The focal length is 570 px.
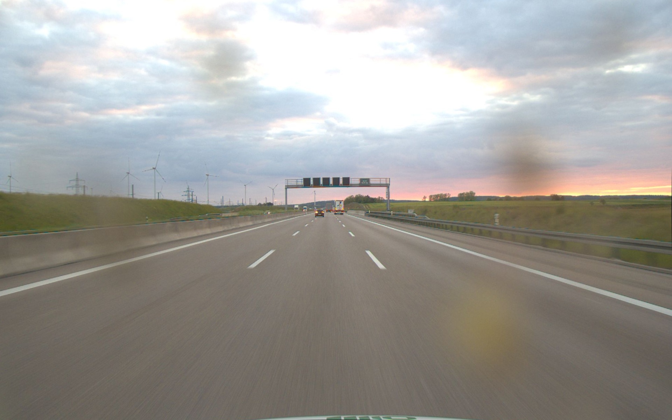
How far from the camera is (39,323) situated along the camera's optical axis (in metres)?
7.45

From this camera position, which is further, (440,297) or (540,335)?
(440,297)

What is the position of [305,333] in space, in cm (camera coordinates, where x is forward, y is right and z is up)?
(700, -45, -149)

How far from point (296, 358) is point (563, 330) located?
3631 millimetres

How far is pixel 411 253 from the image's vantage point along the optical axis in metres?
19.5

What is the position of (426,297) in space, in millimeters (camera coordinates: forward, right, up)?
(9860, 1482, -1517)

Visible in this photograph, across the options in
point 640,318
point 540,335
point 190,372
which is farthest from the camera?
point 640,318

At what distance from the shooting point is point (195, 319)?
25.4 ft

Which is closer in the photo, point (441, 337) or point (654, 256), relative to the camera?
point (441, 337)

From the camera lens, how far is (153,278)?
12244 mm

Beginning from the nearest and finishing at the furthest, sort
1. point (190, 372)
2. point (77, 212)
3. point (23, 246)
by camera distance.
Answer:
point (190, 372)
point (23, 246)
point (77, 212)

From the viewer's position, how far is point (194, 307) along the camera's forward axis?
8640mm

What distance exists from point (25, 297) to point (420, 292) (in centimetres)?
680

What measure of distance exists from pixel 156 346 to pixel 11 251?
26.4ft

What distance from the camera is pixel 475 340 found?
6.65 metres

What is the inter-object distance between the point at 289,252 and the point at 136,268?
6514 mm

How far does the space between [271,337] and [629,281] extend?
30.3 ft

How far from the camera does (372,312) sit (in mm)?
8489

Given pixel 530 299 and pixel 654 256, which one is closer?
pixel 530 299

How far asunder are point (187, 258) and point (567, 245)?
47.9ft

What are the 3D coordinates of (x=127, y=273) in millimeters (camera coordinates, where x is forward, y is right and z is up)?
(13065, -4942, -1474)

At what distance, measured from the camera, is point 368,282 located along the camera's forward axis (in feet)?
38.7

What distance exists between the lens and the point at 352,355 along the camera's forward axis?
590 cm
